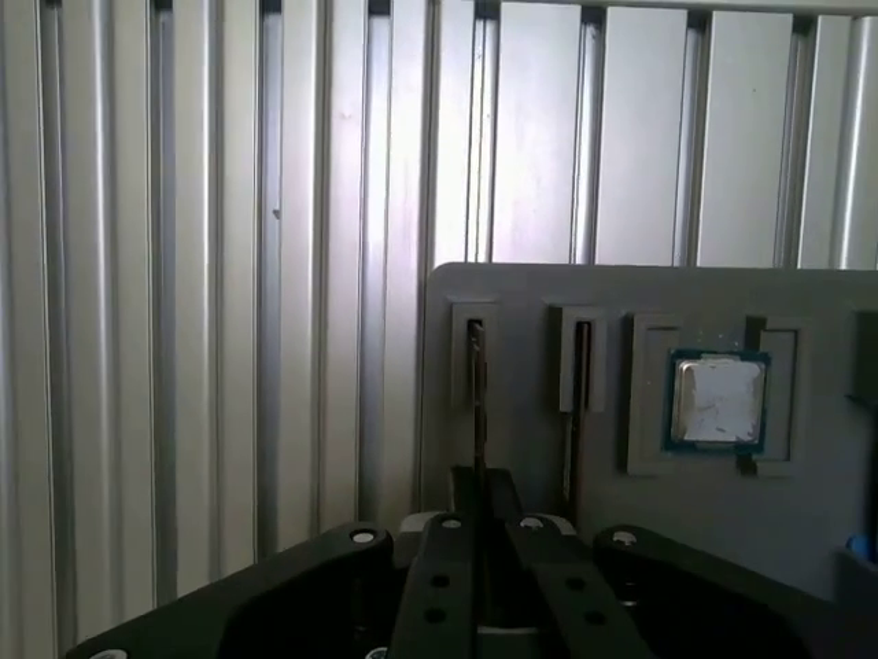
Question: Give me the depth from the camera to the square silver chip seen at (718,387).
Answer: 18.8 centimeters

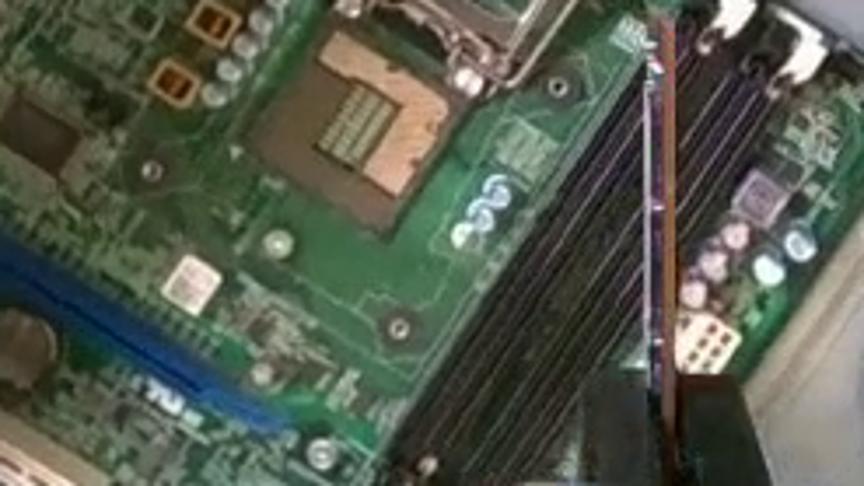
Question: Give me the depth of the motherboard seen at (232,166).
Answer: 35.4 centimeters

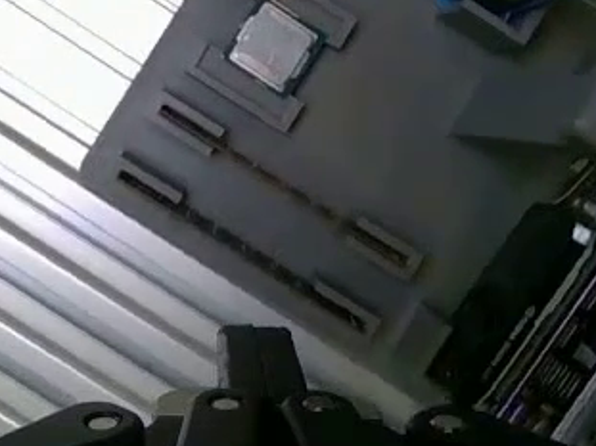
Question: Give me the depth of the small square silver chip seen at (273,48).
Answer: 35.4 centimeters

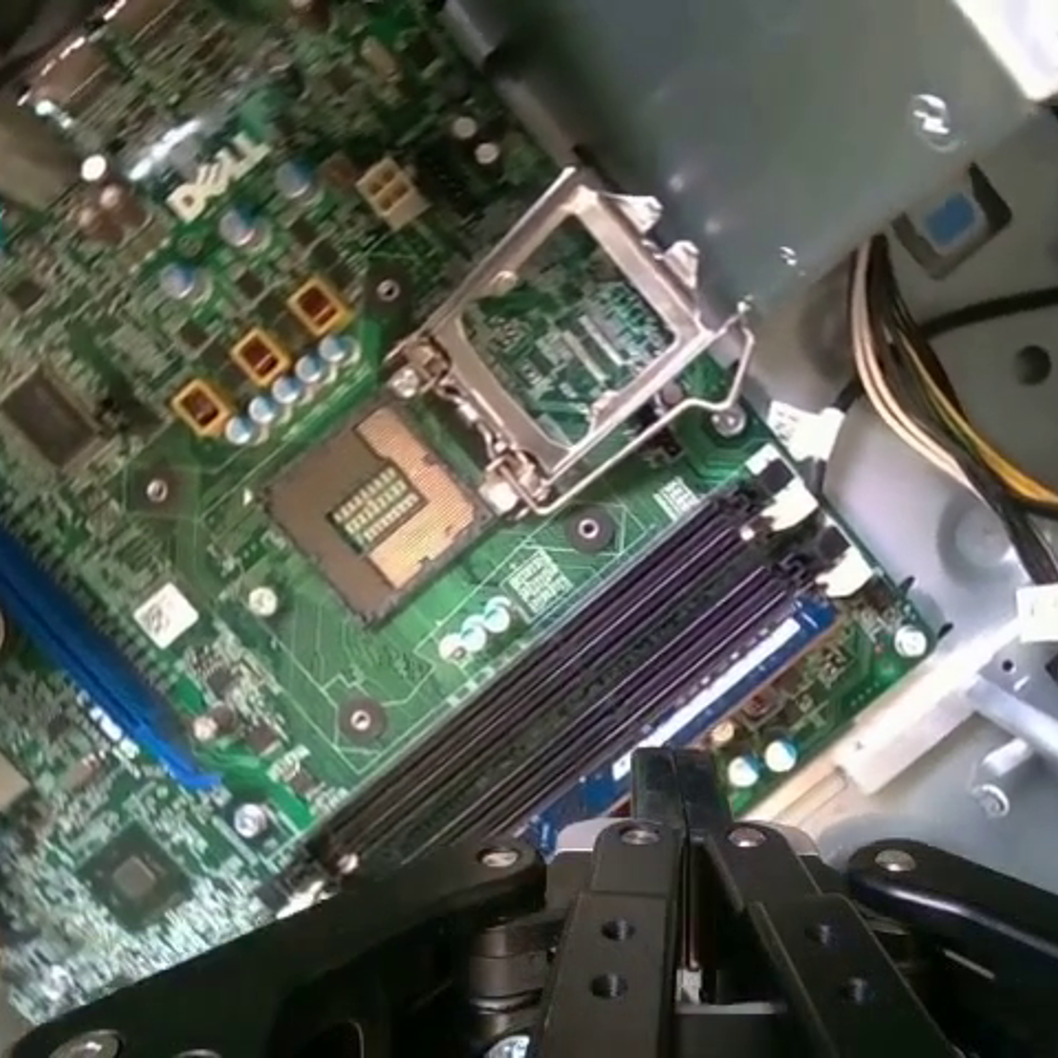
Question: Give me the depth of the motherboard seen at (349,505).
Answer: 21.3 centimeters

